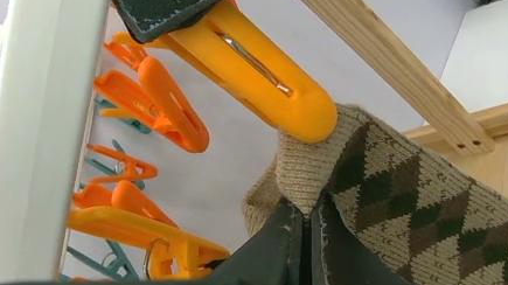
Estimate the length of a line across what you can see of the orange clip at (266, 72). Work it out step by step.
True span ≈ 4.4 cm
Edge pixels: (194, 25), (336, 118)
Span in pixels = √((336 − 194)² + (118 − 25)²) = 170 px
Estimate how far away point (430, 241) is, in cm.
18.4
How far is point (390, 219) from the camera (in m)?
0.175
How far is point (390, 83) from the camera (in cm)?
54.9
